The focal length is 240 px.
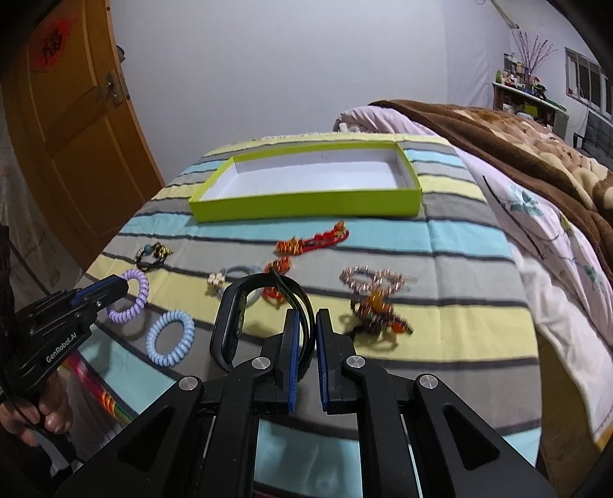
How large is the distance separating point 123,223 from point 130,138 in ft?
1.673

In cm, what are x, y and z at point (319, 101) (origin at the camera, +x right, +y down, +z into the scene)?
(8.8, -92.9, 118.6)

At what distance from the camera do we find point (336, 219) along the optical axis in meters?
0.251

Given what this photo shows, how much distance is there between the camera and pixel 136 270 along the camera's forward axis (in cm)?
18.3

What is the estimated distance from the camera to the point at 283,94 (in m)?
1.113

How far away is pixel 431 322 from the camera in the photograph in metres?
0.152

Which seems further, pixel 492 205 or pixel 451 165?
pixel 492 205

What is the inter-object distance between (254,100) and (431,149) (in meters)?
1.141

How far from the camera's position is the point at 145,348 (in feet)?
0.551

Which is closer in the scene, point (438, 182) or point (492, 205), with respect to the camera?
point (438, 182)

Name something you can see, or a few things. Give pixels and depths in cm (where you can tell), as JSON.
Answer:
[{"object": "striped bedcover", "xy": [440, 238], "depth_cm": 20.5}, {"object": "red knotted cords", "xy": [314, 243]}, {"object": "lime-green box", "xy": [306, 199], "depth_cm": 24.4}, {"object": "black band", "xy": [229, 326]}, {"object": "beaded bracelets", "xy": [376, 295]}, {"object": "blue coil tie", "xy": [170, 338]}]

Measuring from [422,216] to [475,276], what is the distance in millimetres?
93

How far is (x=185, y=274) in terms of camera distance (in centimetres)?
23.2

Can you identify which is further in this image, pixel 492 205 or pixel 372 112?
pixel 372 112

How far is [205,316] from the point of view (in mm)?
188

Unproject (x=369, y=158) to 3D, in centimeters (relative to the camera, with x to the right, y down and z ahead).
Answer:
(10.2, -15.5, 33.9)

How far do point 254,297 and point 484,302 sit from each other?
195 millimetres

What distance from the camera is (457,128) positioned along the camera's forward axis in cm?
49.1
